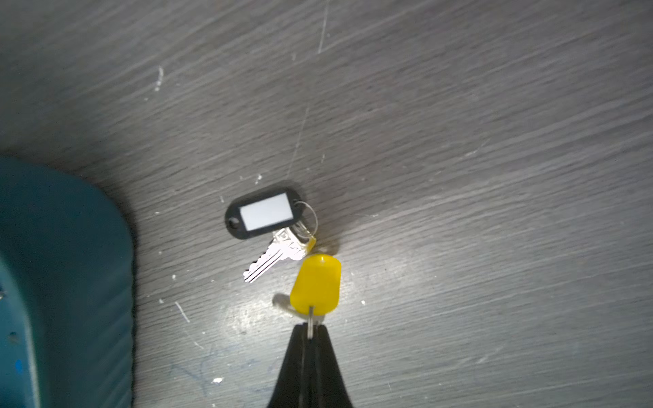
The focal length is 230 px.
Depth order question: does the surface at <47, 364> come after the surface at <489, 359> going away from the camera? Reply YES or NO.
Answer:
NO.
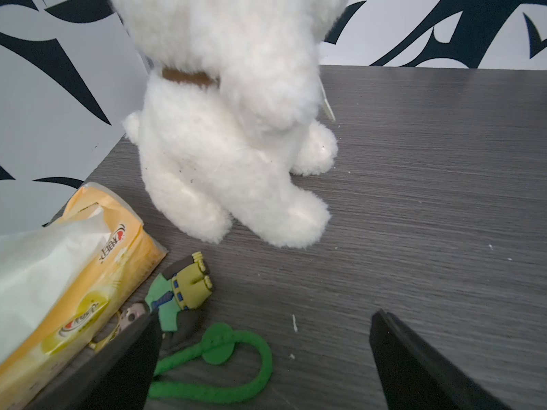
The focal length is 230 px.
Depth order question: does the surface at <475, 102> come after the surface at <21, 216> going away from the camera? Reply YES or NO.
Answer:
YES.
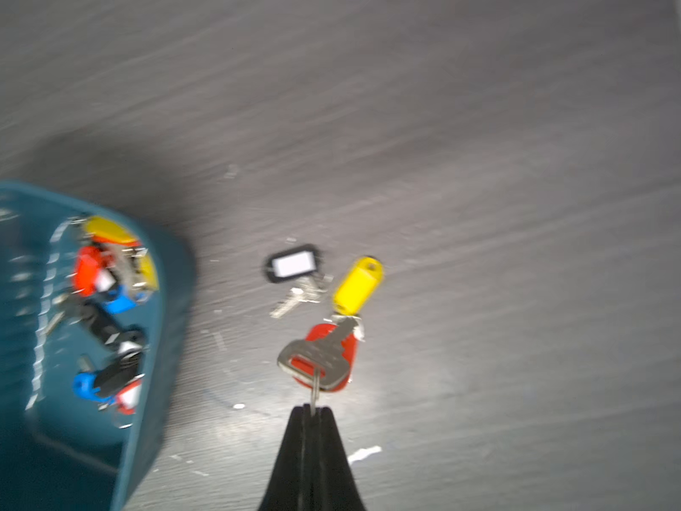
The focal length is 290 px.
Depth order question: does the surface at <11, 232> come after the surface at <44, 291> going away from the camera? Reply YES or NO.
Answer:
NO.
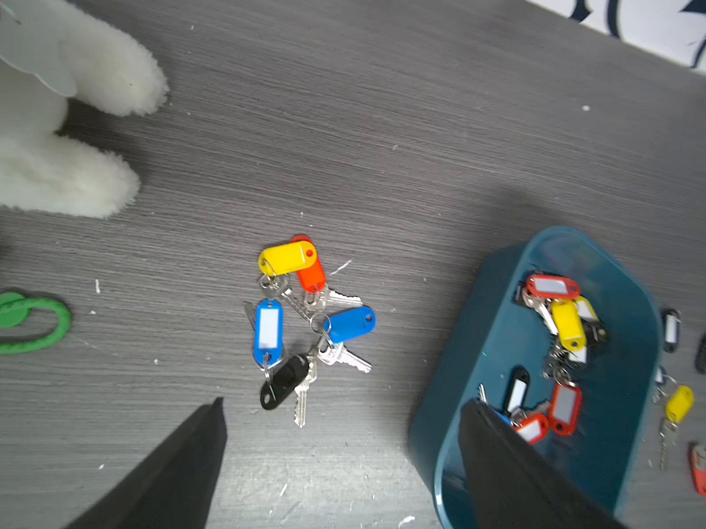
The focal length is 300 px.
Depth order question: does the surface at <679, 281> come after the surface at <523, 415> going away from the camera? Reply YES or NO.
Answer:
YES.
